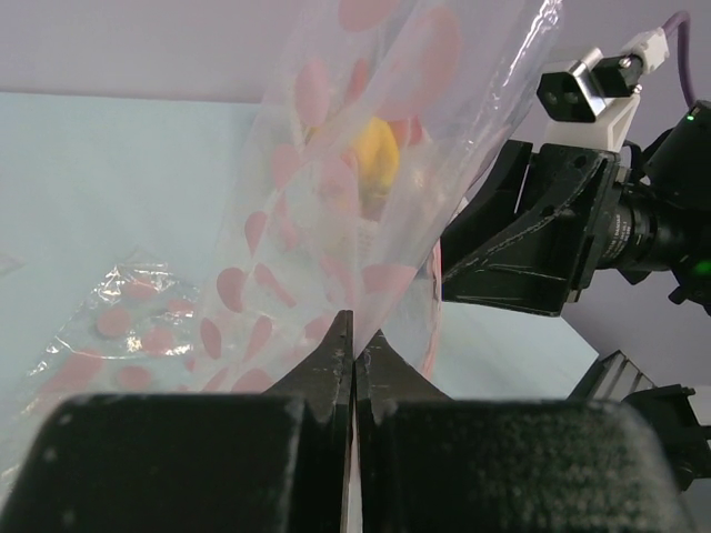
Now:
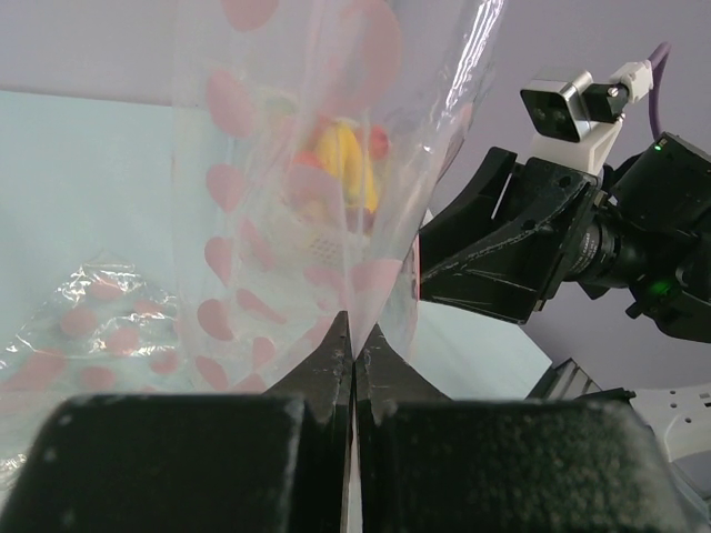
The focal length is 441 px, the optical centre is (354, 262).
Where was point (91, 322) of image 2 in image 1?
[127, 322]
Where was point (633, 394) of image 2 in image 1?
[692, 391]
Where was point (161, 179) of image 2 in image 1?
[192, 176]
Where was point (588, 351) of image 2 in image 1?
[636, 342]
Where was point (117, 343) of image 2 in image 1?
[152, 343]
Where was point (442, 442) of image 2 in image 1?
on the gripper
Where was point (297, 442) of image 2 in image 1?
on the gripper
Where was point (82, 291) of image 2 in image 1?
[117, 291]
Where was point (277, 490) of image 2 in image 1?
on the gripper
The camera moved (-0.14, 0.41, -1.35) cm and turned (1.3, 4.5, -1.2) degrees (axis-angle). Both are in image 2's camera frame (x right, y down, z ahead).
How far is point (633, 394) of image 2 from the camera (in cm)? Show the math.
Match in image 1: (692, 391)
Lens distortion: too large to triangulate
Estimated depth ≈ 44.8 cm
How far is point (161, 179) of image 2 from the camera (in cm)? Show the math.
Match in image 1: (192, 176)
Lens distortion: small
Corrected for the turn = (192, 176) rotated by (-1.3, -4.5, 1.2) degrees = (154, 180)
Shift in x = 154 - 161 = -7 px, too small to triangulate
Estimated depth ≈ 55.5 cm
